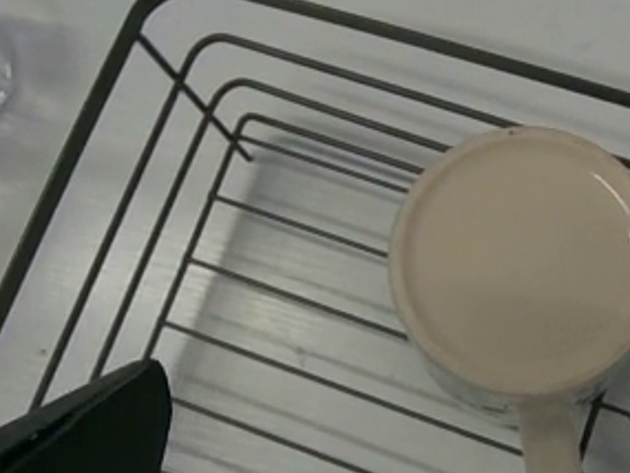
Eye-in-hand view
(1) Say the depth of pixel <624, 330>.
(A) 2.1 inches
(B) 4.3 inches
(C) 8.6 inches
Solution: (C)
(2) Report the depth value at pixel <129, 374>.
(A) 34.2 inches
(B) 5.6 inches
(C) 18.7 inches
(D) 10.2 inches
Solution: (B)
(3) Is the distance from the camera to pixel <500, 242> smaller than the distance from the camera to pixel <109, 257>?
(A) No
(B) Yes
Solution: (B)
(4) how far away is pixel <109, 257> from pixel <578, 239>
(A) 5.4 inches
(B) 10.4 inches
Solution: (B)
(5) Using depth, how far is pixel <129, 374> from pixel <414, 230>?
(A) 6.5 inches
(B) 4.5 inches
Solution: (B)
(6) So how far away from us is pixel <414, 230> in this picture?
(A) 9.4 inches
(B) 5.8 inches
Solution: (A)
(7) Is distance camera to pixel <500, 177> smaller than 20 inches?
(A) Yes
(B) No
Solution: (A)
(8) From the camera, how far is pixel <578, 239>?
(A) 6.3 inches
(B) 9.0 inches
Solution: (B)
